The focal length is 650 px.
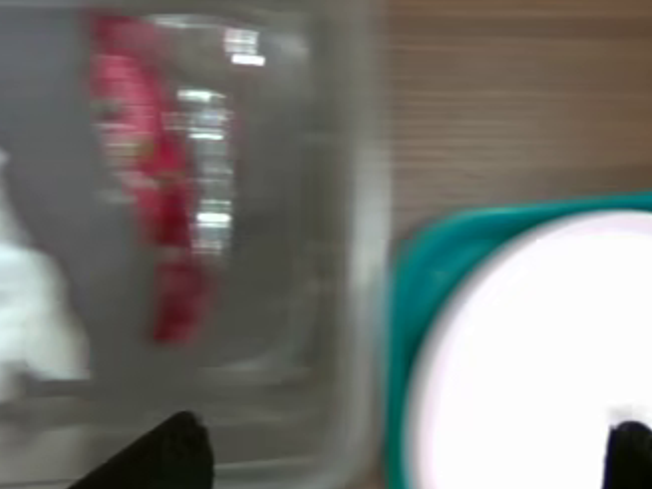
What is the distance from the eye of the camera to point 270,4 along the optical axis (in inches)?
10.98

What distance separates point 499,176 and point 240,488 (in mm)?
173

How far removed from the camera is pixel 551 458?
0.906 ft

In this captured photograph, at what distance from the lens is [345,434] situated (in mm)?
282

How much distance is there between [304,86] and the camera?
284 millimetres

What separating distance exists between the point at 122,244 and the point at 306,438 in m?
0.11

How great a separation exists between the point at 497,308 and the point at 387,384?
5.7 centimetres

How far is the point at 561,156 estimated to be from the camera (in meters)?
0.29

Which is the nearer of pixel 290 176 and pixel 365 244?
pixel 365 244

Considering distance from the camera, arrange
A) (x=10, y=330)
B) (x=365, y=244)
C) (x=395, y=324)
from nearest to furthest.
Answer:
1. (x=365, y=244)
2. (x=10, y=330)
3. (x=395, y=324)

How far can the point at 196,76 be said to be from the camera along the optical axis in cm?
27.7

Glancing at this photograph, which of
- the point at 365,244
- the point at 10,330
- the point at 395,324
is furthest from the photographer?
the point at 395,324

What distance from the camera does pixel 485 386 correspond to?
0.28 meters

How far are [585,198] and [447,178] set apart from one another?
64mm

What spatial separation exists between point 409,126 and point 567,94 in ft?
0.25

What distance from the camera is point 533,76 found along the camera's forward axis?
0.29 meters

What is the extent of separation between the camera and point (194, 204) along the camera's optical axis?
25.3 cm

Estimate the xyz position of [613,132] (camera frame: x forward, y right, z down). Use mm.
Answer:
(286, 134, -52)

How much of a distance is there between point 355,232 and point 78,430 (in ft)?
0.56

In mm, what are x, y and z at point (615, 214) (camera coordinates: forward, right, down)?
(265, 124, -13)

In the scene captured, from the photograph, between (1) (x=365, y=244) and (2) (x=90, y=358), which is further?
(2) (x=90, y=358)

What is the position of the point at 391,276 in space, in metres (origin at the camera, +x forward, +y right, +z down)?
(0.283, 0.029, 0.014)

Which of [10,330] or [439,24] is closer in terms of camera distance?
[10,330]
